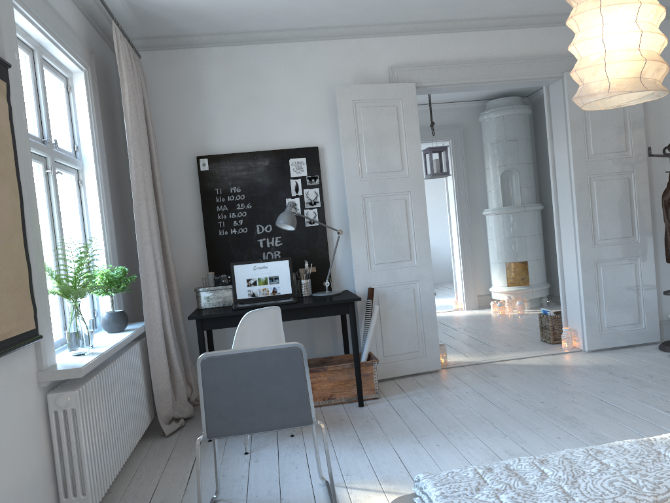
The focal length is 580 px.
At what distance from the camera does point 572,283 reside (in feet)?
16.5

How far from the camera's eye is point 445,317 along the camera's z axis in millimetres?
7522

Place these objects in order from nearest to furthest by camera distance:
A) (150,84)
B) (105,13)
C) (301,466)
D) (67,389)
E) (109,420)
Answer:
(67,389)
(109,420)
(301,466)
(105,13)
(150,84)

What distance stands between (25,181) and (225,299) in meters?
1.96

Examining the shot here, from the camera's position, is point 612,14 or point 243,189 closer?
point 612,14

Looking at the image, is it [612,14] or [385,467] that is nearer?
[612,14]

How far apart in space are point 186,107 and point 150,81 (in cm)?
33

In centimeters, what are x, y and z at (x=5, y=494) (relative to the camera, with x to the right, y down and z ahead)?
(-116, 82, 204)

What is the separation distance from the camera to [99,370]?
2.85 meters

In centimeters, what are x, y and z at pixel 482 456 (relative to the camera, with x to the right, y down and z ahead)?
(75, 99, 296)

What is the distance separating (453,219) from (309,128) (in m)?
3.89

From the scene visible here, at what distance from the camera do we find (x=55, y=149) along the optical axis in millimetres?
3144

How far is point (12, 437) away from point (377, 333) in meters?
2.90

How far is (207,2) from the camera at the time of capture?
386 cm

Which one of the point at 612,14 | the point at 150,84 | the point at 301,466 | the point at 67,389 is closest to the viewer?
the point at 612,14

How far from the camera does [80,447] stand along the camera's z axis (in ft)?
8.11

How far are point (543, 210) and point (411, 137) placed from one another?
13.2 feet

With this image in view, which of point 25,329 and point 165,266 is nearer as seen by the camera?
point 25,329

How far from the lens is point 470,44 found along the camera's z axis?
477cm

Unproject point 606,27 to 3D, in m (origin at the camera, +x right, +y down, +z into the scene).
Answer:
(0.97, -0.83, 2.07)

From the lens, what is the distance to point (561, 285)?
5.22 metres

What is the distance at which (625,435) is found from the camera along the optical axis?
305 cm

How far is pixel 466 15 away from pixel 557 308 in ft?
13.7
